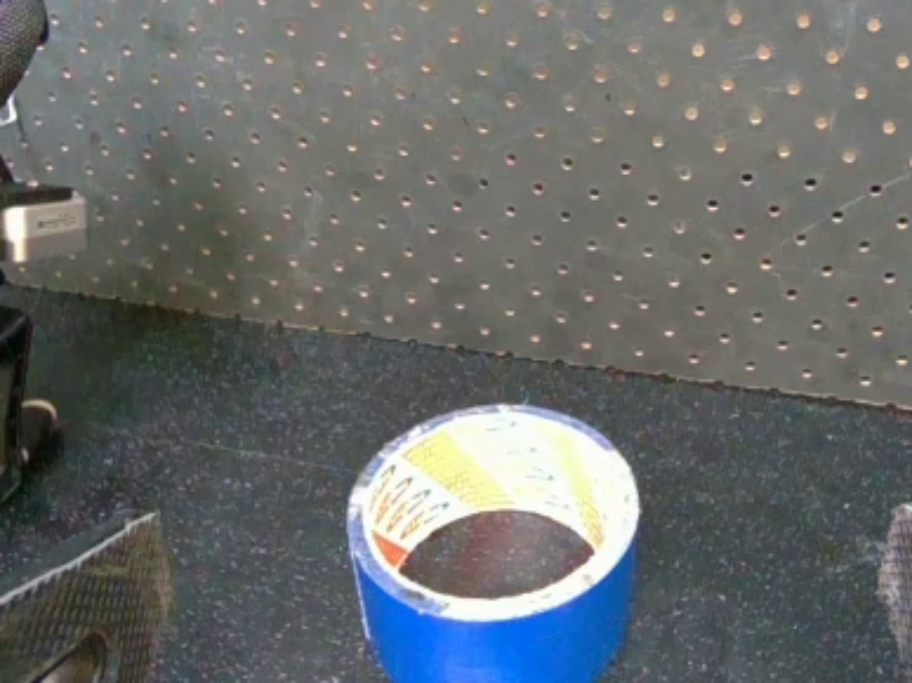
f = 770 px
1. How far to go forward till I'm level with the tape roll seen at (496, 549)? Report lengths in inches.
5.3
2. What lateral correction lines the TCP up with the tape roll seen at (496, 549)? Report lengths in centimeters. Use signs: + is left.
1.4
